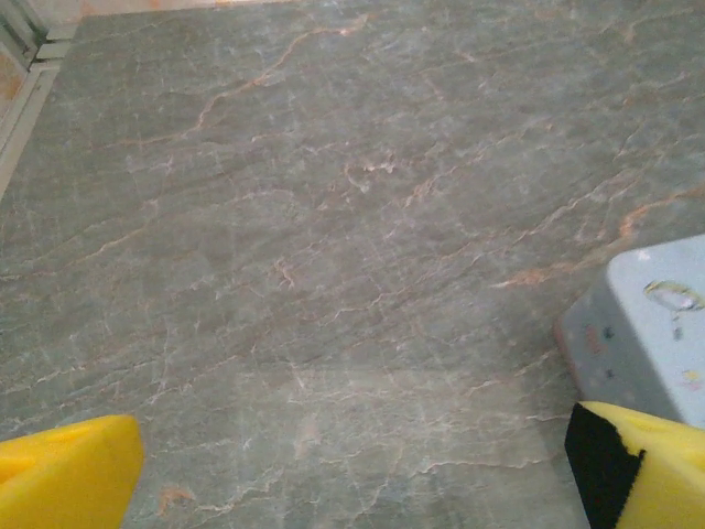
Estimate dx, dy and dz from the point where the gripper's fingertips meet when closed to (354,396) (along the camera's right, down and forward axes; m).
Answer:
(0.003, 0.039, 0.150)

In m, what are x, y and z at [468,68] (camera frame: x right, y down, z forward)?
(0.102, -0.165, 0.361)

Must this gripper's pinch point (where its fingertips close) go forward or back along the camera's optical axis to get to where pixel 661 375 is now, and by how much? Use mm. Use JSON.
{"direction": "forward", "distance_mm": 73}

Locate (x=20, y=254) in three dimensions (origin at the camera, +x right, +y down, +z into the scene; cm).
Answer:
(-23.3, -0.8, 30.6)

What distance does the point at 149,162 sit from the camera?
337mm

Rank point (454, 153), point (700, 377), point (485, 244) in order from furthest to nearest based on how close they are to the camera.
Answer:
1. point (454, 153)
2. point (485, 244)
3. point (700, 377)

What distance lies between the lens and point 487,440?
0.228 metres

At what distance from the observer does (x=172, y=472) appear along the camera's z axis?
232mm

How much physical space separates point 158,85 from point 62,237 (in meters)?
0.160

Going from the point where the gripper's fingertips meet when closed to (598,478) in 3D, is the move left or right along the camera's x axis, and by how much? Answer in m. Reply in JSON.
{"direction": "right", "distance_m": 0.047}

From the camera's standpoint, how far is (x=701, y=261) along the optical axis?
0.609ft

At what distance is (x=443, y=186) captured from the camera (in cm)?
30.7

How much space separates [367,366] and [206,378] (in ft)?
0.312

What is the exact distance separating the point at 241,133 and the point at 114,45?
0.187 meters

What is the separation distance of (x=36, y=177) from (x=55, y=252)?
79 mm

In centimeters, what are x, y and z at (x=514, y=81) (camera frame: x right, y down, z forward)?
(13.7, -15.0, 35.1)

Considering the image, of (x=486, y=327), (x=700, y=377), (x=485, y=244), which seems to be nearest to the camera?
(x=700, y=377)

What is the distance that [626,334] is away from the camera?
0.182 m

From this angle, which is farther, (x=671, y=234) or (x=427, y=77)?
(x=427, y=77)

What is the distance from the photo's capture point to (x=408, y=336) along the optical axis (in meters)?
0.258

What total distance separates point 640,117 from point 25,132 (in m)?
0.497

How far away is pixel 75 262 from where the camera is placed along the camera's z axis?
0.980 feet

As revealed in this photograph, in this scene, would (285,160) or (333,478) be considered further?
(285,160)

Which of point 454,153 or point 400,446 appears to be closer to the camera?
point 400,446

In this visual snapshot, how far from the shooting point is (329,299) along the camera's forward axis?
0.272 metres

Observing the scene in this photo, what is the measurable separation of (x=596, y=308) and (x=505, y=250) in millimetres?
85

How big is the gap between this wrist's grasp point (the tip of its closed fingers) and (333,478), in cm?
15.2
